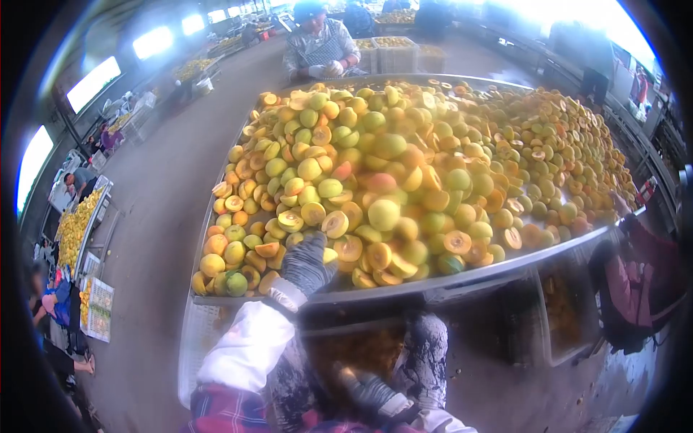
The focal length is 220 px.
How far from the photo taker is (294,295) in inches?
13.71

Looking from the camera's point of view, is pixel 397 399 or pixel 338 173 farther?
pixel 338 173

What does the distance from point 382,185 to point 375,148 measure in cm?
13.1

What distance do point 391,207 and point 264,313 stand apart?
1.037 feet

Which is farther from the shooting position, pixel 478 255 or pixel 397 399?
pixel 478 255

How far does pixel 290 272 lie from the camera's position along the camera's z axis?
1.249 feet

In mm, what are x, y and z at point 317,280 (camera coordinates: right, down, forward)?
(-69, 100, 381)

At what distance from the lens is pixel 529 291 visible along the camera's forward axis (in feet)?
2.039

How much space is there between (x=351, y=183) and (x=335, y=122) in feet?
0.663

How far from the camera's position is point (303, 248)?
0.387 m

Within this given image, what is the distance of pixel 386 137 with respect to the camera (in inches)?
22.17

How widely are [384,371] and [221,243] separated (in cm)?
61.1

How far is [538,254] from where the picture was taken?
440 millimetres

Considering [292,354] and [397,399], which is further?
[292,354]

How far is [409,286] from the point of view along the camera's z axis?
0.441m

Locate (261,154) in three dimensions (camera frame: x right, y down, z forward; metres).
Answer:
(-0.309, -0.222, 0.649)

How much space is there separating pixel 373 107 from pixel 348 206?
0.336 metres

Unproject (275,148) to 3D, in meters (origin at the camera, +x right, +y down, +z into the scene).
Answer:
(-0.241, -0.222, 0.598)

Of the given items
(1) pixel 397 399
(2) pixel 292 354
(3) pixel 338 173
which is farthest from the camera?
(3) pixel 338 173

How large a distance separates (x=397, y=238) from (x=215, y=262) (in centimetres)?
44.6

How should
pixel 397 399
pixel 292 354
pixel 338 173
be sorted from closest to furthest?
pixel 397 399
pixel 292 354
pixel 338 173

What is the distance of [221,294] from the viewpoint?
453 mm

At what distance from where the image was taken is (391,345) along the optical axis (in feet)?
1.987
